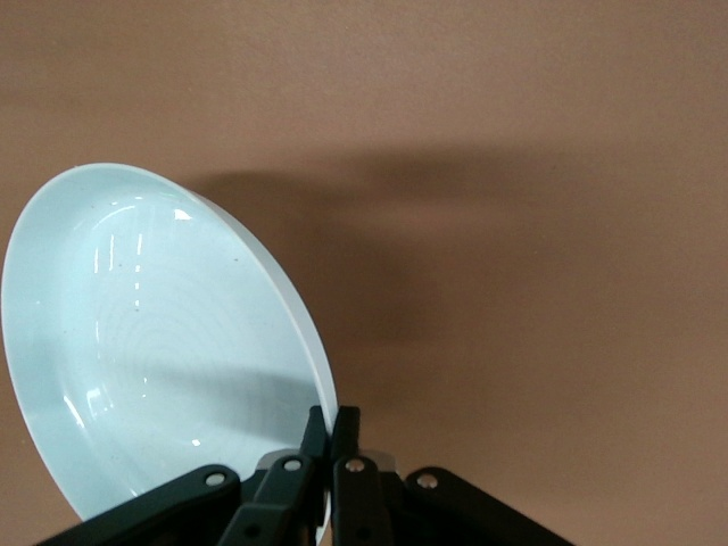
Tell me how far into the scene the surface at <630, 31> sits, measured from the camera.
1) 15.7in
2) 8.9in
2
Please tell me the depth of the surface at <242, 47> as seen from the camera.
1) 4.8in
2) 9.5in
2
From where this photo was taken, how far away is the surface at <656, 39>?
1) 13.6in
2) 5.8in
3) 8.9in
3
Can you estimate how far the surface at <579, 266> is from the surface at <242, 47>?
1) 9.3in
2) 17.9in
1
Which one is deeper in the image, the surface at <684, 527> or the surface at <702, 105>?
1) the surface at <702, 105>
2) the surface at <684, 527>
2
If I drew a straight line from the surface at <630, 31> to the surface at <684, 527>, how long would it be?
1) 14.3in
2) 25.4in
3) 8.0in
1
